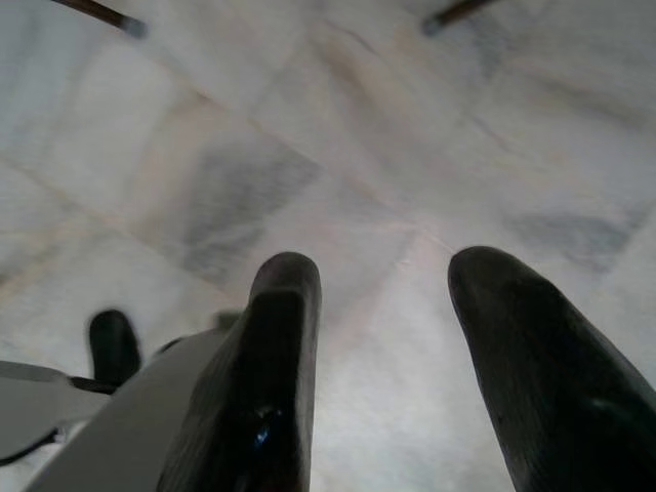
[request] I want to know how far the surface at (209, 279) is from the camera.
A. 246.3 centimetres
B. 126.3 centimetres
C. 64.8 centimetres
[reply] C
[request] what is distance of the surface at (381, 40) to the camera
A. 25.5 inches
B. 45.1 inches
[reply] A
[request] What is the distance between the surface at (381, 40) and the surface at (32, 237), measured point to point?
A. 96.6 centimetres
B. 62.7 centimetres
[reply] B
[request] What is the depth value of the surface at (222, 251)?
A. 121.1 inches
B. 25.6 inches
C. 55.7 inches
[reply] B
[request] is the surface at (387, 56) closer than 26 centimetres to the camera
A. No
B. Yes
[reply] A
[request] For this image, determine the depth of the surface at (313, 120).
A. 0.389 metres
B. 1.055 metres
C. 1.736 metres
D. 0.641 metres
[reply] D
